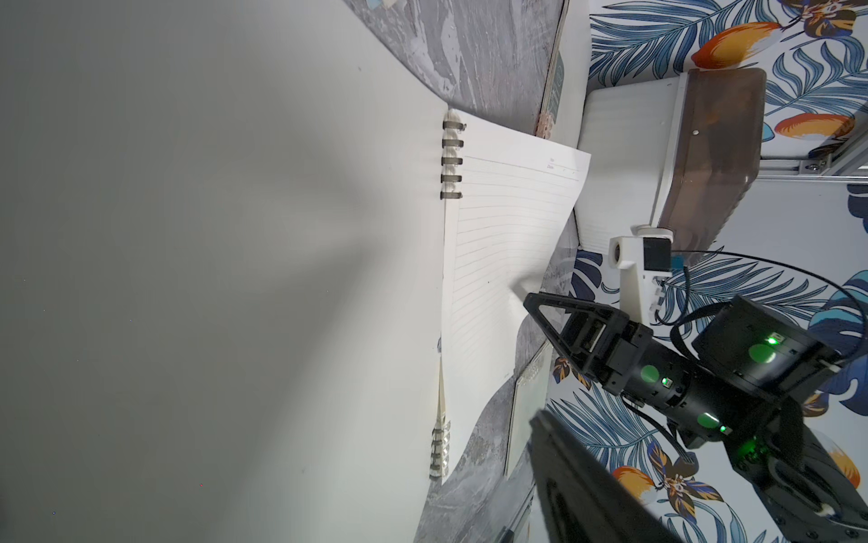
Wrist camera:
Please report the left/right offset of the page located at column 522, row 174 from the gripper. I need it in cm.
right 9.4 centimetres
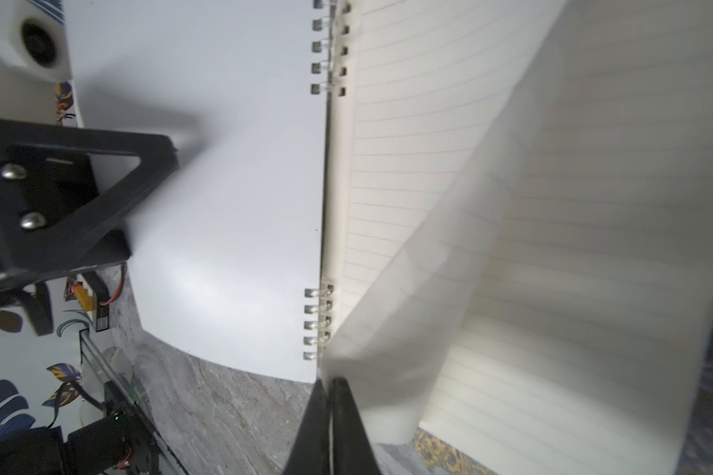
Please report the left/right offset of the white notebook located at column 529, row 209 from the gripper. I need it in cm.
right 7.6 centimetres
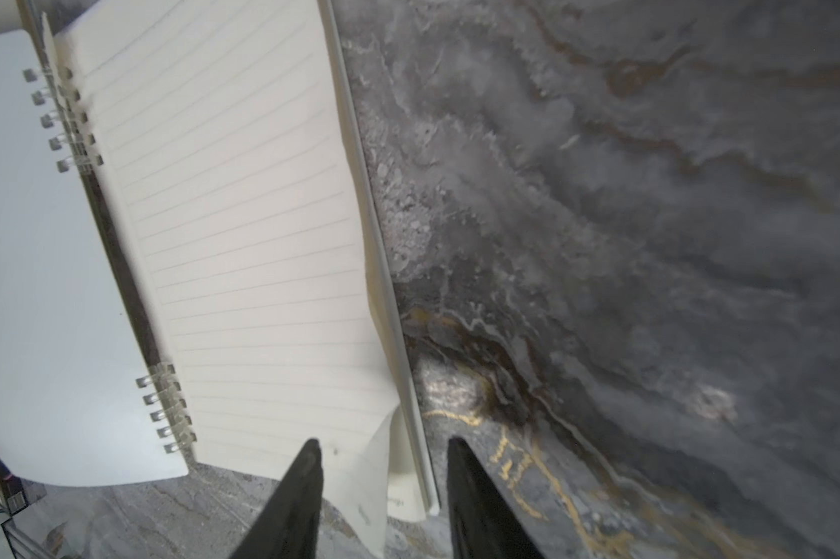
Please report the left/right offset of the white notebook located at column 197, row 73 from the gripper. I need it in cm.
left 7.3 centimetres
